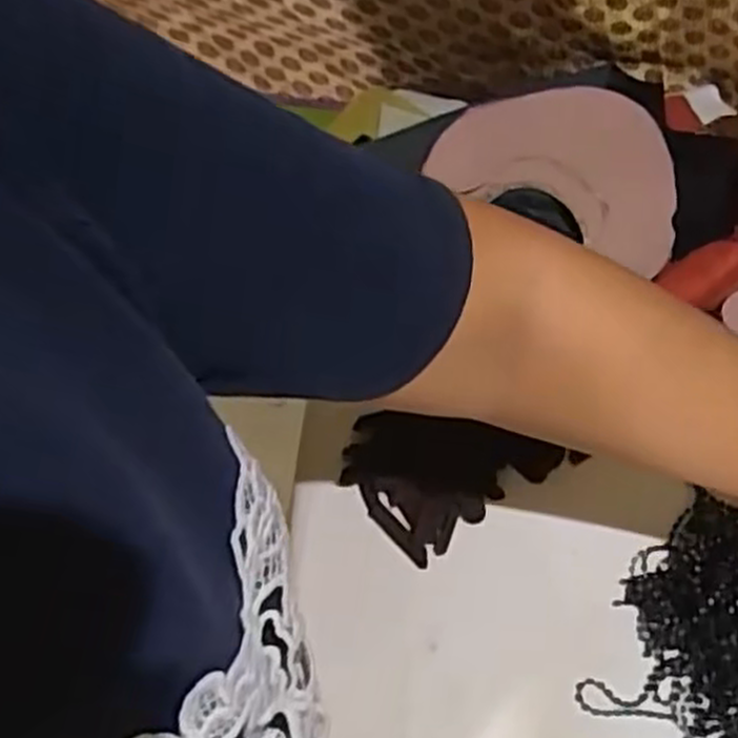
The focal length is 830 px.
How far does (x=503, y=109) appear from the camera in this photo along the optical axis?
0.54 meters

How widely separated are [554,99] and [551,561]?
0.31 meters

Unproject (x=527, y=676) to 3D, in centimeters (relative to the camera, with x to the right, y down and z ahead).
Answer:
(9.0, 16.3, 44.5)

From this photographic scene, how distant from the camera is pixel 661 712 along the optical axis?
1.377 feet

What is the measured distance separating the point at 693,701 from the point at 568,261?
10.48 inches

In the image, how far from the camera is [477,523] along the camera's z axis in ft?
1.56

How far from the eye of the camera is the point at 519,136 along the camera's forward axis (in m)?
0.54

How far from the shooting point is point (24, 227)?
7.26 inches

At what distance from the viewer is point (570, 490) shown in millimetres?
474

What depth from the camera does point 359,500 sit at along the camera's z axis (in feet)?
1.62

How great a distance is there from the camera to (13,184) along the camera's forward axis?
0.593 feet

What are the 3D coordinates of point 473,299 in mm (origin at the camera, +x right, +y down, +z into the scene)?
(39, -25, 284)

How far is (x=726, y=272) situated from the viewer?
0.45 m

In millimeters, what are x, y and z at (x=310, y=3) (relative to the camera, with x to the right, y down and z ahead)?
(-34, -267, 615)
